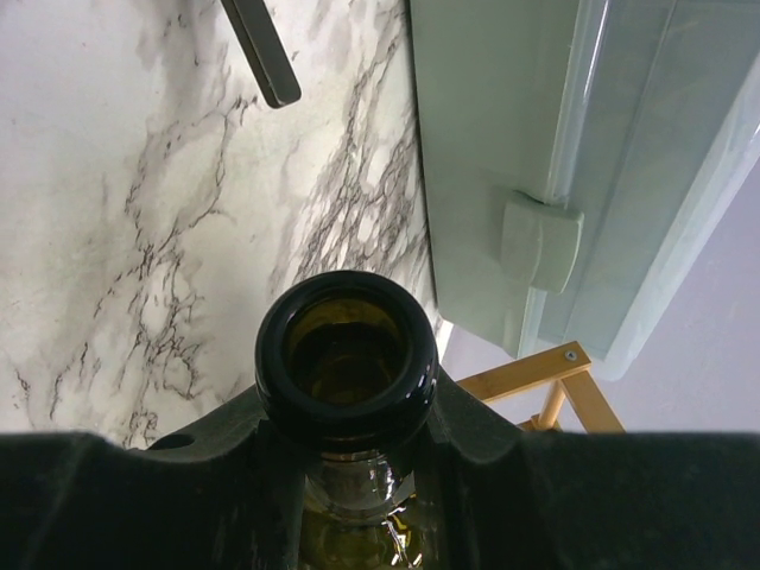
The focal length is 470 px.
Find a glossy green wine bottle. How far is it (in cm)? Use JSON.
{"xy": [347, 356], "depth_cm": 11.5}
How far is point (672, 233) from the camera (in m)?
0.31
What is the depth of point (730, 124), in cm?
24.8
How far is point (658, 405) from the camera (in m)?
0.59
